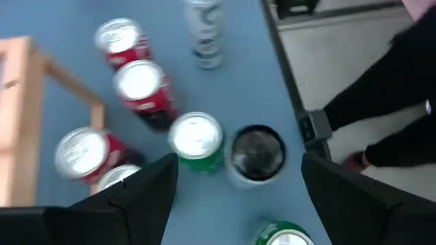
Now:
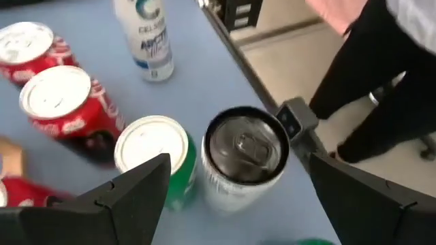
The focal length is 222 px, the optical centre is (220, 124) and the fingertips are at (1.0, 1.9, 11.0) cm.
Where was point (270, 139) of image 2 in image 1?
[275, 151]
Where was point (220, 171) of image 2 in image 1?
[235, 166]
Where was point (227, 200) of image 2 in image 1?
[237, 182]
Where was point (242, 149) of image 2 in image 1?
[253, 155]
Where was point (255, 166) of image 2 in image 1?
[259, 168]
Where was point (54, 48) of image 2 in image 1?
[139, 43]
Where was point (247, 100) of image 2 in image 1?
[278, 101]
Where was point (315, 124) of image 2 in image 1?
[327, 137]
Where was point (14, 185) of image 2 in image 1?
[112, 139]
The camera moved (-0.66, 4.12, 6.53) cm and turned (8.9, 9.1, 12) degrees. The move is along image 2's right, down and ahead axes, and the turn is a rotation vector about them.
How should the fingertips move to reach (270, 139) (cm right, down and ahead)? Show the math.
Match in image 1: (275, 151)
Lens distortion: small
Without the rotation = (275, 151) rotated by (-8.9, -9.1, -12) degrees = (248, 177)
Shift in y = 177 - 139 = 38 px
Pixels from centre = 177 - 124 = 53 px
Depth = (focal length · move down - pixels from centre · move ahead) / shift = (222 · 4.12 - 53 · 6.53) / 38 = (914.64 - 346.09) / 38 = 568.55 / 38 = 15.0 cm
Right of the camera = (x - centre x) · depth / focal length = (270 - 220) · 15.0 / 222 = 3.4 cm
Down from the camera = (y - centre y) · depth / focal length = (139 - 124) · 15.0 / 222 = 1.0 cm
From the fingertips = (right, down, depth) - fingertips = (3.4, 1.0, 15.0) - (1.0, 1.9, 11.0) = (2.4, -0.9, 4.0) cm
Is that point where the fingertips would close? no
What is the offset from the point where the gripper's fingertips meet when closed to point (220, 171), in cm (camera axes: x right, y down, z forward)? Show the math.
Match in image 1: (235, 166)
Lens distortion: small
Without the rotation = (235, 166) rotated by (-8.9, -9.1, -12) degrees = (212, 202)
Shift in y = 202 - 171 = 31 px
Pixels from centre = 202 - 124 = 78 px
Depth = (focal length · move down - pixels from centre · move ahead) / shift = (222 · 4.12 - 78 · 6.53) / 31 = (914.64 - 509.34) / 31 = 405.3 / 31 = 13.1 cm
Right of the camera = (x - centre x) · depth / focal length = (220 - 220) · 13.1 / 222 = 0.0 cm
Down from the camera = (y - centre y) · depth / focal length = (171 - 124) · 13.1 / 222 = 2.8 cm
From the fingertips = (right, down, depth) - fingertips = (0.0, 2.8, 13.1) - (1.0, 1.9, 11.0) = (-1.0, 0.9, 2.1) cm
Is that point where the fingertips would close? no
